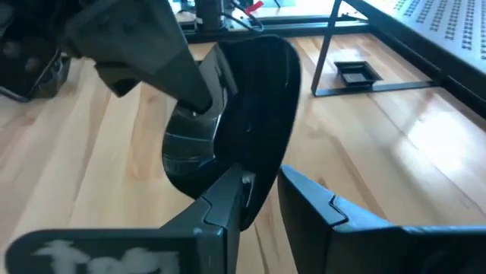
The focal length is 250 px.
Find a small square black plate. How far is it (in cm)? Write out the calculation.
Pixel: (357, 72)
Opposite edges: (338, 74), (377, 73)
Span in the image = √((377 − 338)² + (74 − 73)²) = 39 px
Physical span ≈ 6.2 cm
Depth = focal length × physical span ÷ span in the image = 250 × 6.2 ÷ 39 = 39.7 cm
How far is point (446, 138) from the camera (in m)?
0.32
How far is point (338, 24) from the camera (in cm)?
55.1
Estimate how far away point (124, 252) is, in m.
0.03
